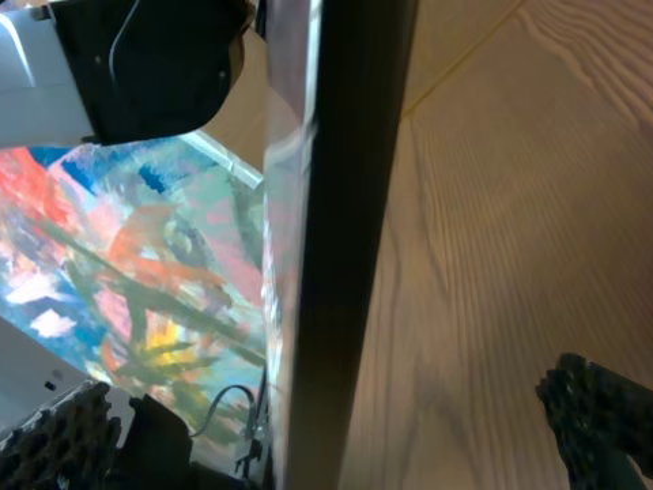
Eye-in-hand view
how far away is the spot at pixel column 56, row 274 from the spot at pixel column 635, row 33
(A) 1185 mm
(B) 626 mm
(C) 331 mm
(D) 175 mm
A
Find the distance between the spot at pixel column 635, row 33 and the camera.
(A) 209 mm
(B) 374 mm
B
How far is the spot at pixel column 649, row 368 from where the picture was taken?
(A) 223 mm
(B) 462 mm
A
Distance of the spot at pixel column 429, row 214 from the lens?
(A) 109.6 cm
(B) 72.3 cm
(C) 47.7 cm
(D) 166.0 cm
C
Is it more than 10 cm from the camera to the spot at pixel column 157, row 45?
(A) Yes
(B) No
A
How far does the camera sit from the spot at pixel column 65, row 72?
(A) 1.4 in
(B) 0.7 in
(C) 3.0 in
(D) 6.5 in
D
